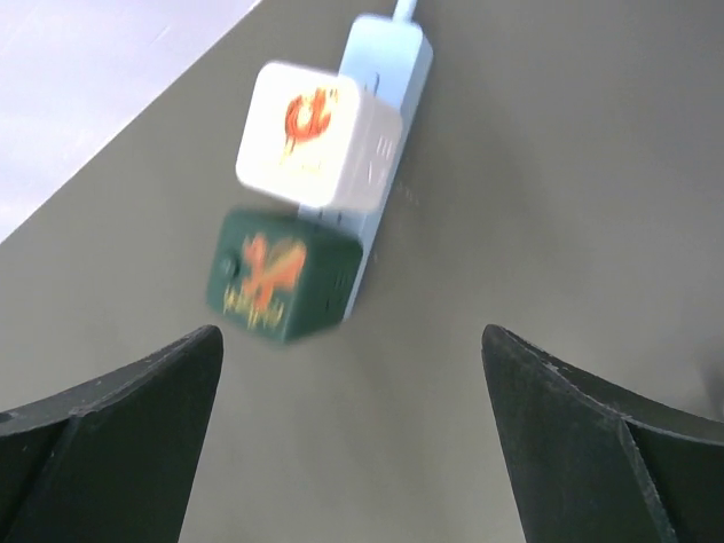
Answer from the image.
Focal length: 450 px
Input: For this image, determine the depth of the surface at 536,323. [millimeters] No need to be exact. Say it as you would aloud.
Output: two hundred forty-five millimetres
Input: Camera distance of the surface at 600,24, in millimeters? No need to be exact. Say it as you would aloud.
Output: two hundred twenty-four millimetres
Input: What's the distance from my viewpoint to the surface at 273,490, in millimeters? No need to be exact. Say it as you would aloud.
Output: three hundred twenty-nine millimetres
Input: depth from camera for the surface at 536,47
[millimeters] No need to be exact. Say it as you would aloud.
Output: two hundred thirty-seven millimetres
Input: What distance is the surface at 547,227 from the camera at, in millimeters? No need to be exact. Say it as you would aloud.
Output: two hundred forty millimetres
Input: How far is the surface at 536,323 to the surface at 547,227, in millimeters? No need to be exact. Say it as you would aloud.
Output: fifty-three millimetres
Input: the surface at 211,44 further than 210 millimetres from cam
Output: yes
